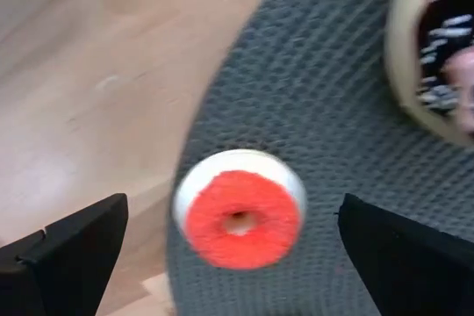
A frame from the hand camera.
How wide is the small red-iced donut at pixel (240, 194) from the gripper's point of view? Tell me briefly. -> 4.8 cm or so.
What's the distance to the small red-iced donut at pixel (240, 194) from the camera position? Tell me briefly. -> 9.5 cm.
